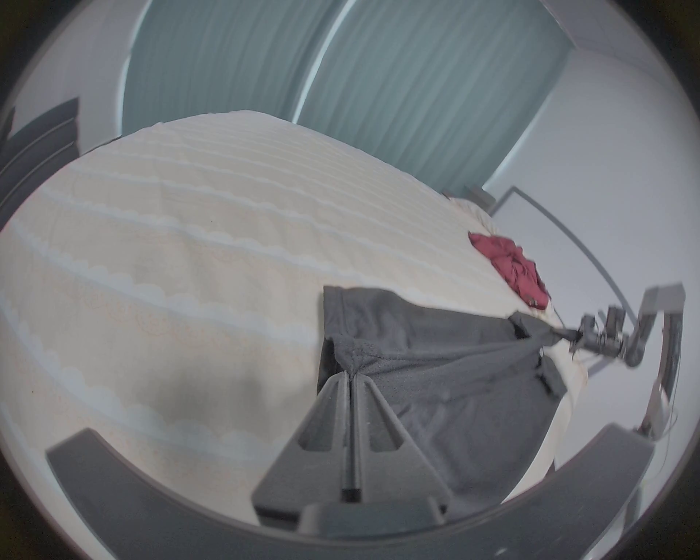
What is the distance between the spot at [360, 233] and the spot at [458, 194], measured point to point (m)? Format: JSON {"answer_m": 1.805}
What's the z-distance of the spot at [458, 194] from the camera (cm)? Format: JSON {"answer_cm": 155.3}
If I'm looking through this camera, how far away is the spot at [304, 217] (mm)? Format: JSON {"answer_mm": 236}
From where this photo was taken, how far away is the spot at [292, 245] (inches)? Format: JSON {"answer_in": 7.5}
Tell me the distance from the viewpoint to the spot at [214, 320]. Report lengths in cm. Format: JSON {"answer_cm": 10.9}
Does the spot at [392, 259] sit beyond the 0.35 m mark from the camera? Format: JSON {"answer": false}
